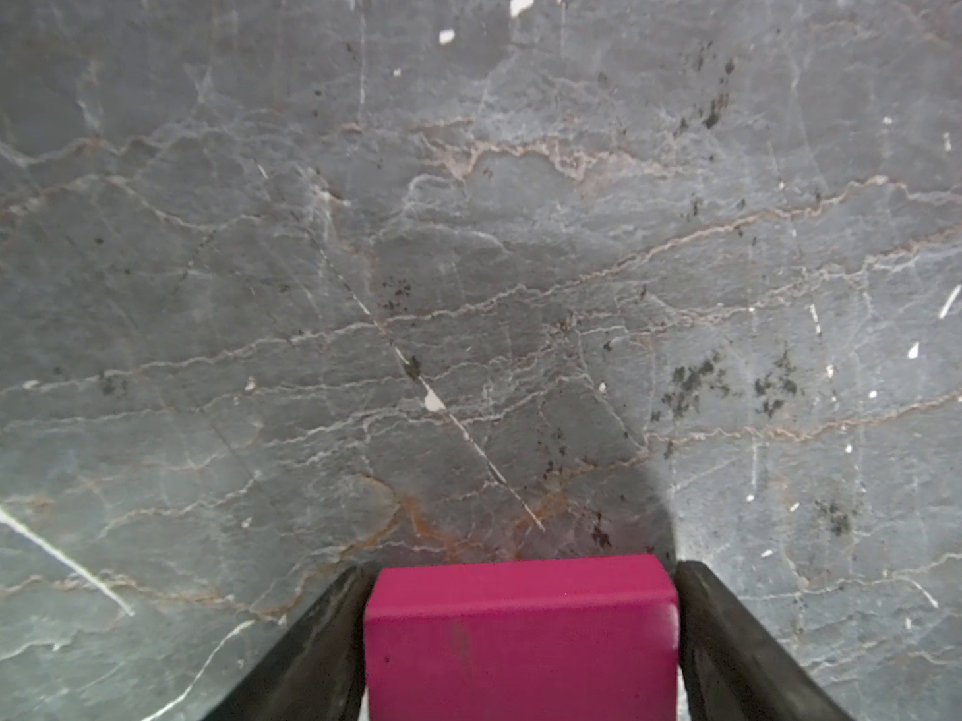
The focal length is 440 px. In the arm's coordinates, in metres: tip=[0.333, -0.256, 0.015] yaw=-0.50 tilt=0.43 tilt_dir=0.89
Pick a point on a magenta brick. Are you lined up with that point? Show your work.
Magenta brick: at (521, 656)
Spot straight below the gripper: (522, 599)
Error right in the image ≈ -0.001 m
Error up in the image ≈ -0.003 m
Image right, in the arm's axes = (cos(yaw), sin(yaw)) = (cos(-0.50), sin(-0.50)) = (0.878, -0.479)
Image up, in the arm's axes = (-sin(yaw), cos(yaw)) = (0.479, 0.878)
Move = error right · image right + error up · image up = -0.001 · (0.878, -0.479) + (-0.003) · (0.479, 0.878) = (-0.002, -0.002) m
Goal = tip + move = (0.333, -0.256) + (-0.002, -0.002) = (0.331, -0.258) m
Length of the move = √((-0.002)² + (-0.002)²) = 0.003 m
Lined up (within 0.02 m)? 0.003 < 0.02, so yes
